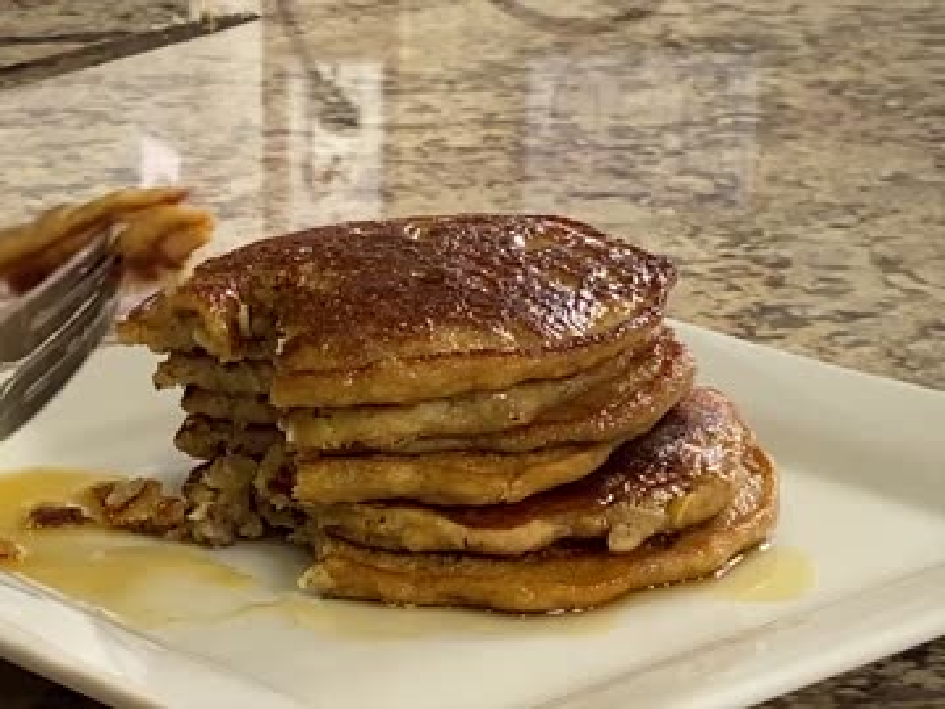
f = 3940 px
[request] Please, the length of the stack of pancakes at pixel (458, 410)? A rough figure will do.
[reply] Estimated 5 in.
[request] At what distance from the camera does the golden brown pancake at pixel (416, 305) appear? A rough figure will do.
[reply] Maybe 30 in.
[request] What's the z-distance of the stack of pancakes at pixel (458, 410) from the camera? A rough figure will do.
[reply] Roughly 29 in from the viewpoint.
